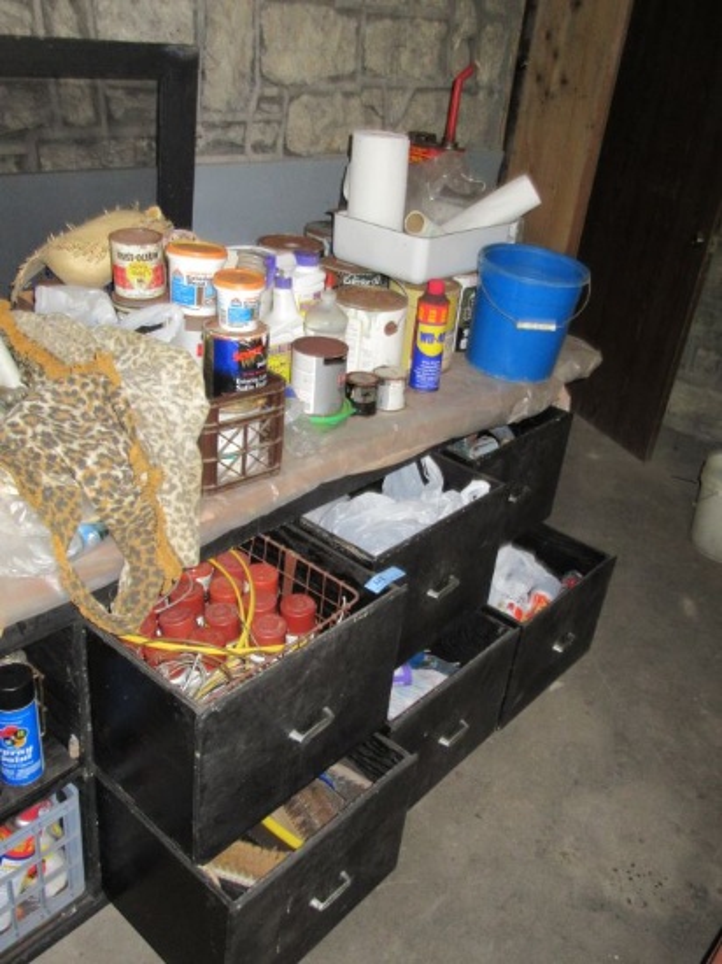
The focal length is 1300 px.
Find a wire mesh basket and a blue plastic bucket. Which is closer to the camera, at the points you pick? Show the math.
Wire mesh basket: at (242, 437), depth ≈ 210.2 cm
Blue plastic bucket: at (523, 311), depth ≈ 253.4 cm
Compare the depths: 210.2 < 253.4
Answer: wire mesh basket
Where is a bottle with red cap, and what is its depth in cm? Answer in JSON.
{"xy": [430, 337], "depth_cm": 247.5}
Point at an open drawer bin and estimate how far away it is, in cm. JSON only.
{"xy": [246, 719], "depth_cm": 196.4}
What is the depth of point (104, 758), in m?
2.141
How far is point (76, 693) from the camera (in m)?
2.098
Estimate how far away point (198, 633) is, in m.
2.160
